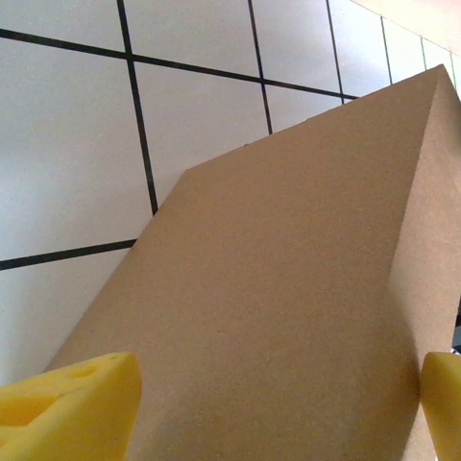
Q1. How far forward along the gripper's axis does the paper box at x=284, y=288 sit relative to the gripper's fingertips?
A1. Roughly 1.7 centimetres.

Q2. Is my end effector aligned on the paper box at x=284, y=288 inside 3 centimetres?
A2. Yes.

